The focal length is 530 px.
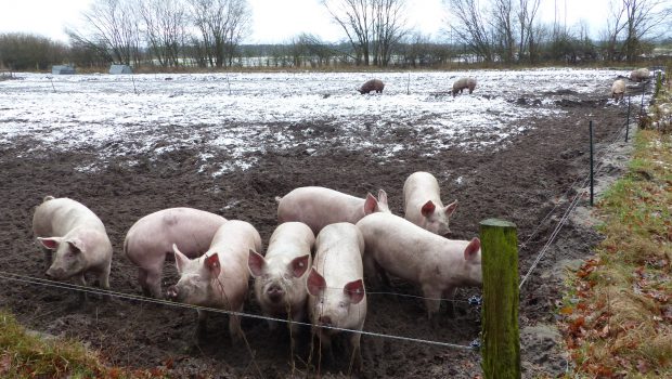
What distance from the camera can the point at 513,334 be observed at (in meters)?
2.98

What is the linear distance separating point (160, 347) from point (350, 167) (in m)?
5.96

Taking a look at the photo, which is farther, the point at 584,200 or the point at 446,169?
the point at 446,169

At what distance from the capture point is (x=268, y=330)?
461 cm

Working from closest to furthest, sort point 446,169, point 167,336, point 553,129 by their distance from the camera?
point 167,336
point 446,169
point 553,129

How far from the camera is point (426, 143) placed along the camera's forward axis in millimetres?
11516

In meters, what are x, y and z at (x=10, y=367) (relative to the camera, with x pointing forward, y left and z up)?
(3.63, 2.22, -1.22)

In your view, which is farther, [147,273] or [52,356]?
[147,273]

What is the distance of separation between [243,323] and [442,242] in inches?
78.0

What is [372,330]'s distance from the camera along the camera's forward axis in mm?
4539

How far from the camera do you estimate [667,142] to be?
35.3 feet

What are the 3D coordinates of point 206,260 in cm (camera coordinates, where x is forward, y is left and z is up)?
(424, 103, -56)

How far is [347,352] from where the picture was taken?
4.29m

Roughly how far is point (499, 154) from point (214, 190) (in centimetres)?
555

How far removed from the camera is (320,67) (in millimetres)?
46312

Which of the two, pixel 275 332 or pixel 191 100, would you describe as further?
pixel 191 100

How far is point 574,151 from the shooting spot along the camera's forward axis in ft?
33.9

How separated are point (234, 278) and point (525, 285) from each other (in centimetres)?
272

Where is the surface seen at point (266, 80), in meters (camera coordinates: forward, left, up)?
(30.48, 4.00, 6.23)

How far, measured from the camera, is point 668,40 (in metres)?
49.9

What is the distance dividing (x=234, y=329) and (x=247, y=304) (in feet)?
2.35

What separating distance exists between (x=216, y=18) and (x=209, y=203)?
53.2 metres

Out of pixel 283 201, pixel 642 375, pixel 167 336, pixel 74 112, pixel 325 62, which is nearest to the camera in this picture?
pixel 642 375
